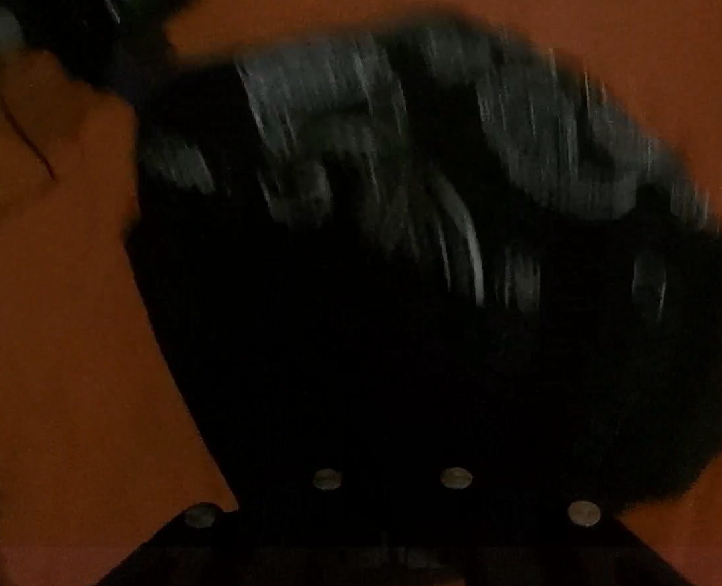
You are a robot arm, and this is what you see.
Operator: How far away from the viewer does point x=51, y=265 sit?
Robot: Somewhere near 214 mm.
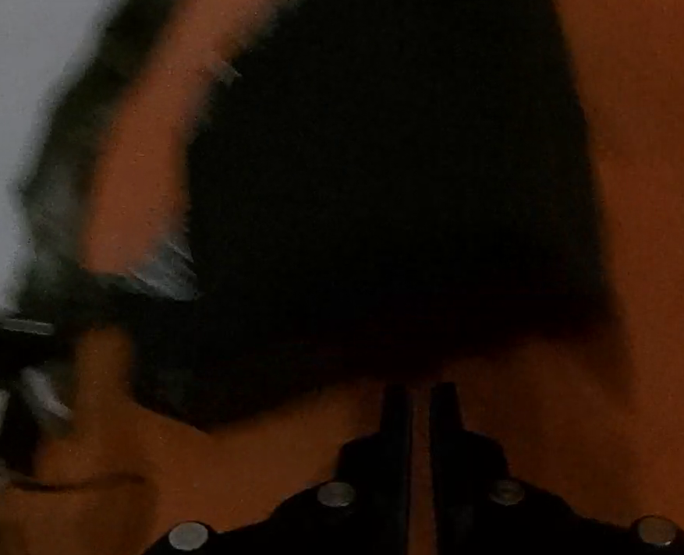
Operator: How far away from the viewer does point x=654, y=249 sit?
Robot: Somewhere near 129 mm.
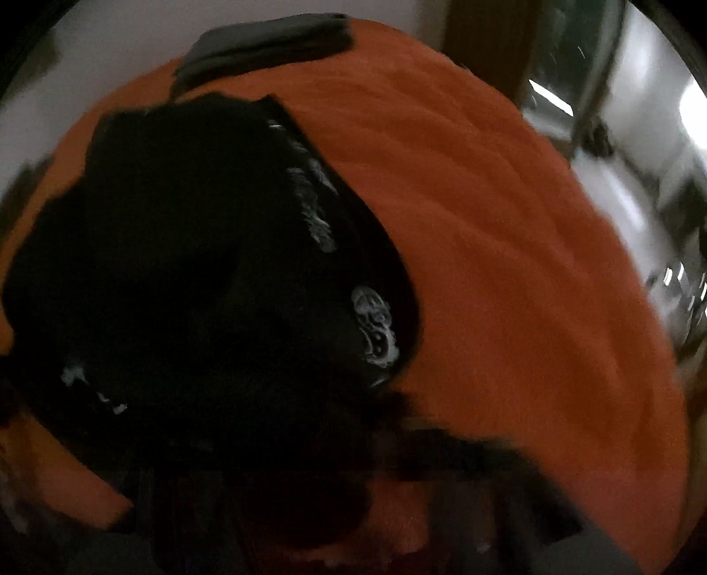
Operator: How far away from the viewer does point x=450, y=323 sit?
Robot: Somewhere near 156 mm.
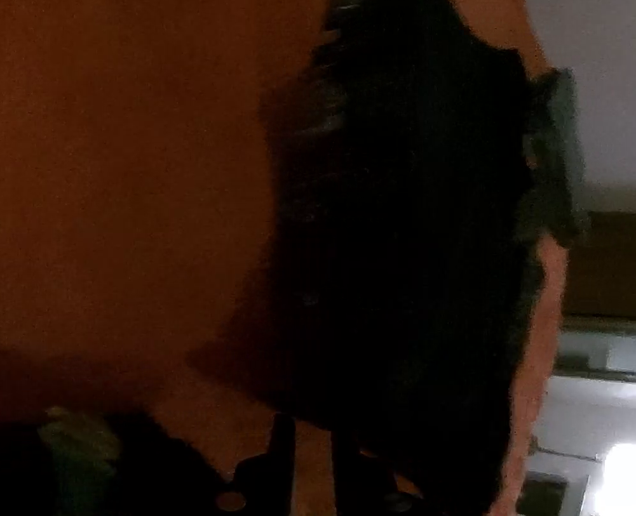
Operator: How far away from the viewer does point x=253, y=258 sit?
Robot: Somewhere near 169 mm.
